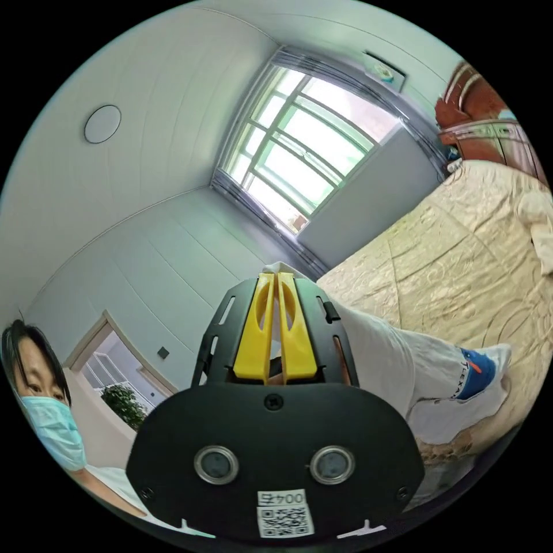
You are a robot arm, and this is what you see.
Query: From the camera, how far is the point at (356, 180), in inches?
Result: approximately 67.4 inches
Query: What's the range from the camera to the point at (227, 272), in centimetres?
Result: approximately 231.2 centimetres
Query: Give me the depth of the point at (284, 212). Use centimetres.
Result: approximately 277.6 centimetres
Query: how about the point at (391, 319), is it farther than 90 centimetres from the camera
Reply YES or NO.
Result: NO
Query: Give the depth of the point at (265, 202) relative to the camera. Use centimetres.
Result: approximately 283.7 centimetres
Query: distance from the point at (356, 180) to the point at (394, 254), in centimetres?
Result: approximately 134.6 centimetres
